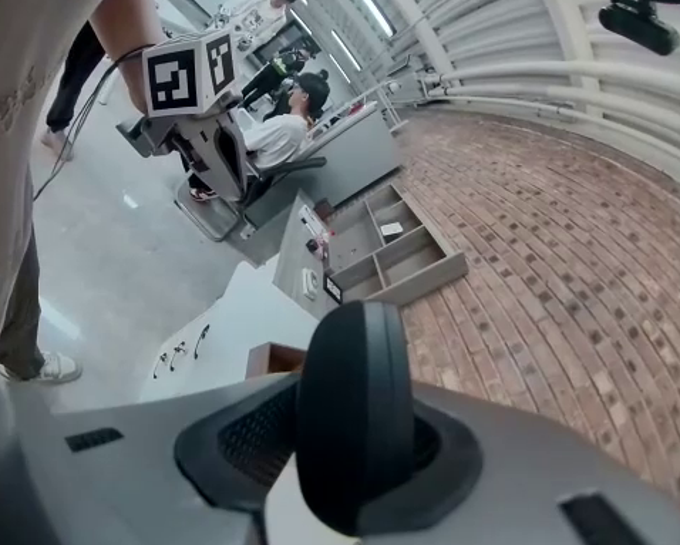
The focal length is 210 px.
**Question:** Let me know whether the surface at (225, 319) is farther from the camera than 0.34 meters.
[A] Yes
[B] No
**Answer:** A

**Question:** Let me know whether the surface at (269, 174) is farther from the camera than 2 meters.
[A] Yes
[B] No
**Answer:** B

**Question:** Let me know whether the surface at (514, 172) is farther from the camera than 0.7 meters.
[A] Yes
[B] No
**Answer:** A

**Question:** Let me know whether the surface at (199, 379) is farther from the camera than 0.2 meters.
[A] No
[B] Yes
**Answer:** B

**Question:** Let me know whether the surface at (330, 178) is farther from the camera than 1.1 meters.
[A] No
[B] Yes
**Answer:** B

**Question:** Let me know whether the surface at (407, 145) is farther from the camera than 3 meters.
[A] Yes
[B] No
**Answer:** B

**Question:** What distance separates the surface at (498, 263) from the camera?
[A] 1.593 meters
[B] 0.758 meters
**Answer:** B

